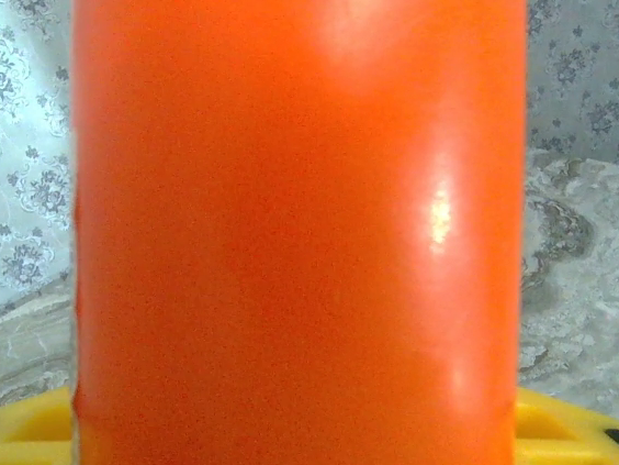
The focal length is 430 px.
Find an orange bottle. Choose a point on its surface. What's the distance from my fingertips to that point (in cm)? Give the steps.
Where the fingertips would meet: at (291, 385), depth ≈ 9.3 cm
Orange bottle: at (300, 125), depth ≈ 4.5 cm
Forward = object depth - fingertip depth = 4.5 - 9.3 = -4.8 cm
Right of the fingertips ≈ 0.0 cm
Down from the fingertips ≈ -4.5 cm
Distance = √(forward² + right² + down²) = √((-4.8)² + 0.0² + (-4.5)²) = 6.6 cm
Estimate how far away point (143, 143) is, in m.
0.046
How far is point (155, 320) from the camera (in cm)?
4.8
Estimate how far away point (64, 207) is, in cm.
48.7
